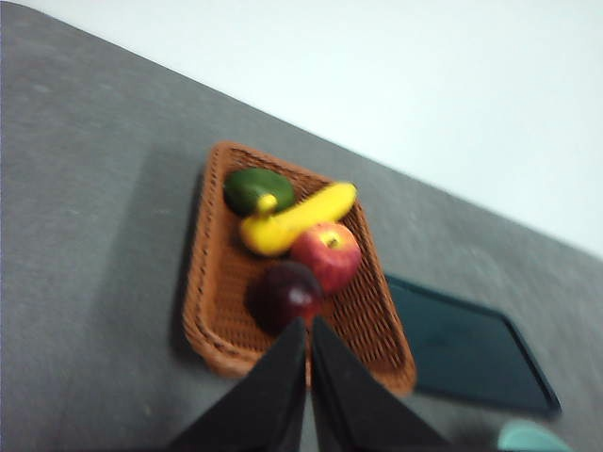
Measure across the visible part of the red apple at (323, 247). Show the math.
Real span ~ 6.3 cm
Opposite edges: (307, 230), (352, 277)
Span in pixels = sqrt((352 - 307)**2 + (277 - 230)**2) = 65 px
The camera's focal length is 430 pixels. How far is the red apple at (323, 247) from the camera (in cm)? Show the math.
Depth = focal length * real span / span in pixels = 430 * 6.3 / 65 = 41.7 cm
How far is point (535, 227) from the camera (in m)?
0.998
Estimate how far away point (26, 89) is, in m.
0.480
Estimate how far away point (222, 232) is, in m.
0.444
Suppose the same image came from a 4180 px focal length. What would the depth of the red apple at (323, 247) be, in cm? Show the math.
Depth = focal length * real span / span in pixels = 4180 * 6.3 / 65 = 405.1 cm
